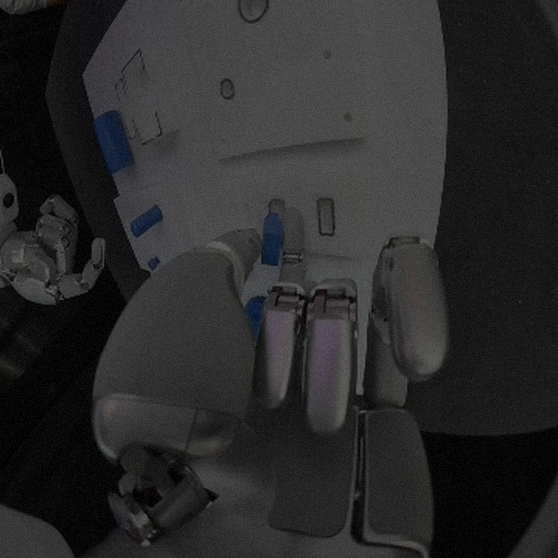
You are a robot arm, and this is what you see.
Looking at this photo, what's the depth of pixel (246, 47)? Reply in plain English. Its depth is about 4.1 in.
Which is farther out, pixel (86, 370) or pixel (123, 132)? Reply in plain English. The more distant is pixel (86, 370).
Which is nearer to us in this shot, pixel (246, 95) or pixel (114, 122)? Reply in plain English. That would be pixel (246, 95).
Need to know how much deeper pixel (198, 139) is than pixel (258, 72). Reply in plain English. Roughly 2.0 in farther from the camera.
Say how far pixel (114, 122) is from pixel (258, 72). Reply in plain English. Around 7.5 in.
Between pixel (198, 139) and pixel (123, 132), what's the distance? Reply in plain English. It's about 4.8 in.
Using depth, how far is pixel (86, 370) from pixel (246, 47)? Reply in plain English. approx 39.7 in
